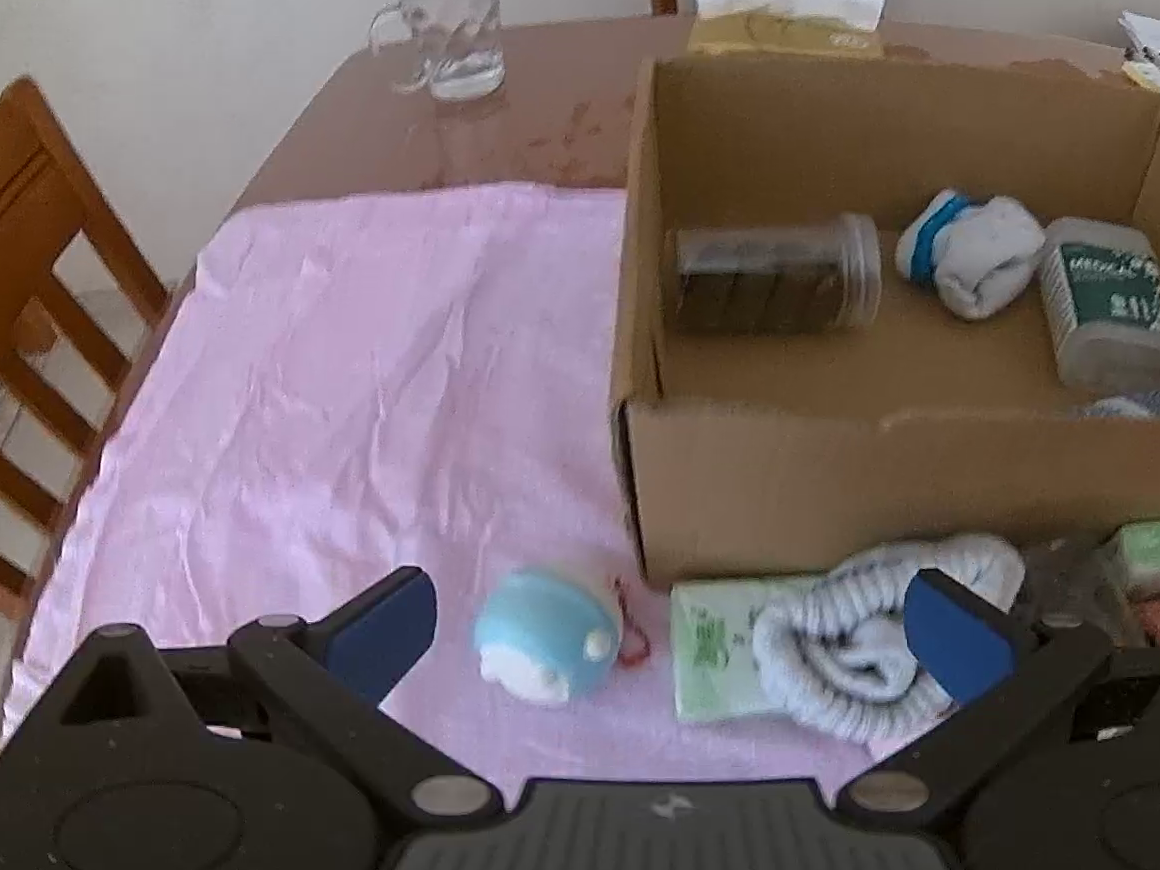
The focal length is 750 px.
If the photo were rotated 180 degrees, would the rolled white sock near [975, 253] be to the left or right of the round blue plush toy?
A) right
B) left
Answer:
B
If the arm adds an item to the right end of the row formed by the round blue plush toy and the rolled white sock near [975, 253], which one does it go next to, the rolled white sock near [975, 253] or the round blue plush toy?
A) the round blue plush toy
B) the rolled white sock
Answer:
B
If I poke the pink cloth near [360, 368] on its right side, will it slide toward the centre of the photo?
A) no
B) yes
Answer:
A
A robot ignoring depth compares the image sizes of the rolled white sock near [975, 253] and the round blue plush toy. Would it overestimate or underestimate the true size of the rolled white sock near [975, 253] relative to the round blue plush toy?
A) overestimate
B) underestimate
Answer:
B
